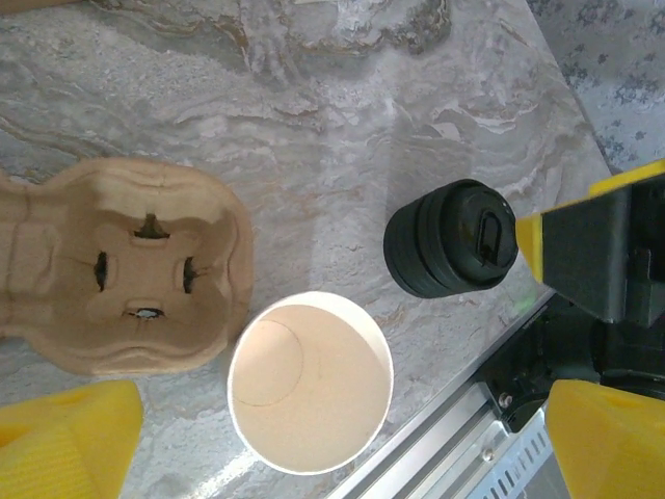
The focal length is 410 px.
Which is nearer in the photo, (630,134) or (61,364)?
(61,364)

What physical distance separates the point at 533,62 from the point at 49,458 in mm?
583

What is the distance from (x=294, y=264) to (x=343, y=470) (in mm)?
164

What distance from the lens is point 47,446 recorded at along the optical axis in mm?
66

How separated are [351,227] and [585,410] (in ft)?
0.916

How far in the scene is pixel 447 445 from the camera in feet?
1.170

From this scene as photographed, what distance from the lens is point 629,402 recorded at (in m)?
0.077

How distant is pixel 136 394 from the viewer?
3.67 inches

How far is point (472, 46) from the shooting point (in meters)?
0.455

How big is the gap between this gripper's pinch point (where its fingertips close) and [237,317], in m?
0.133

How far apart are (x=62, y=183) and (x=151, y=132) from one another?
113 mm

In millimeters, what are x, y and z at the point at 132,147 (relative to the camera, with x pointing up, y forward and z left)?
(73, 287, 145)

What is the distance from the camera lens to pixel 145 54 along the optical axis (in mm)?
301

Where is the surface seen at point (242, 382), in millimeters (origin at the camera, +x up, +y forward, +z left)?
(-93, 288, 67)

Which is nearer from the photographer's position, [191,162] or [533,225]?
[533,225]

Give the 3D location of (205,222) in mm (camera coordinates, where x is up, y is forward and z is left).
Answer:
(16, 240, 78)

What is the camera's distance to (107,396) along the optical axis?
8.2 cm

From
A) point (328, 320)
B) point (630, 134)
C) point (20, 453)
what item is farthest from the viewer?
point (630, 134)

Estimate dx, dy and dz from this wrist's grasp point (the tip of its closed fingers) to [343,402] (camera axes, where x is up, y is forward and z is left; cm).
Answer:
(-5.8, 15.4, -0.2)

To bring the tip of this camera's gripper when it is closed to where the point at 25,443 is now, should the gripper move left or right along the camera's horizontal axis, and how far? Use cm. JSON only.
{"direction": "left", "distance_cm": 5.0}

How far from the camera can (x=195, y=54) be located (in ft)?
1.040

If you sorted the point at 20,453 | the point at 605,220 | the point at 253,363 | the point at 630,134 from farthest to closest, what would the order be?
the point at 630,134, the point at 253,363, the point at 605,220, the point at 20,453

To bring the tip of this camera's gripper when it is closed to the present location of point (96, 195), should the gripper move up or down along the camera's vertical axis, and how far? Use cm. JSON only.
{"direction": "up", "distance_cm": 6.3}

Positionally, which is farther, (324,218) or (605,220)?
(324,218)

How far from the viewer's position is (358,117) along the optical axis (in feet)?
1.224

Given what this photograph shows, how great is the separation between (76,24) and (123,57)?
3.5cm

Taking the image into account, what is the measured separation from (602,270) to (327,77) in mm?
280
